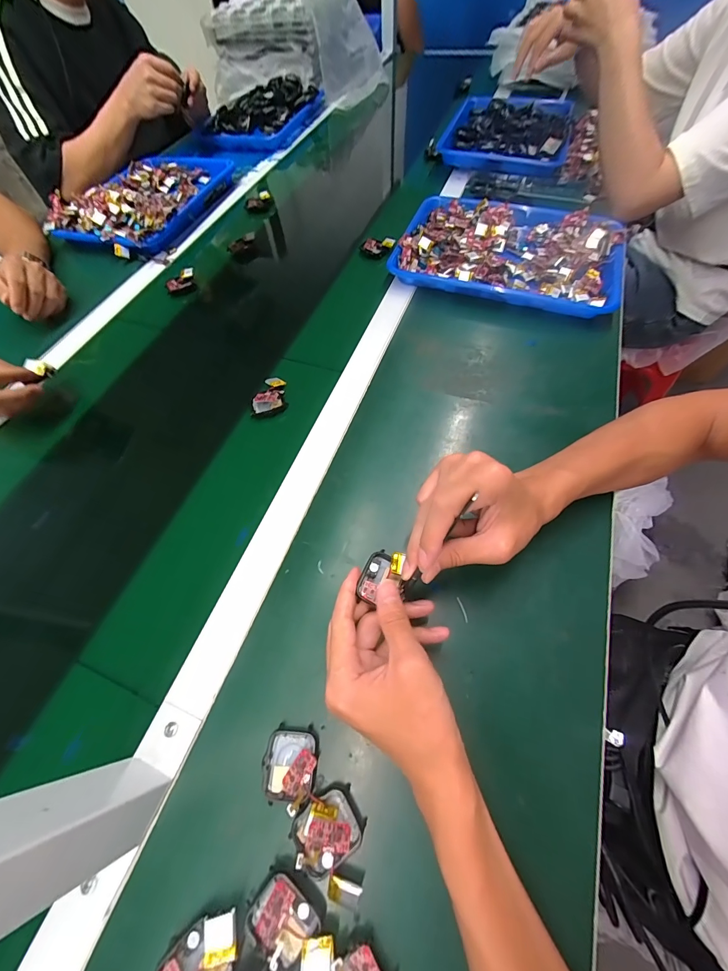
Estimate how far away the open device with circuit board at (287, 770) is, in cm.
26.3
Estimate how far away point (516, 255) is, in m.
0.54
